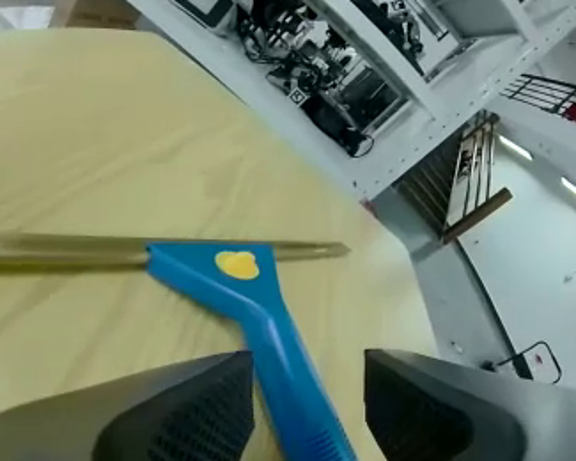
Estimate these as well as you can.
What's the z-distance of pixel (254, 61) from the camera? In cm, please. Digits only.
105.6
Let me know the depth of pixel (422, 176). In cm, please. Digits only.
379.2
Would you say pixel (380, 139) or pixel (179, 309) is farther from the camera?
pixel (380, 139)
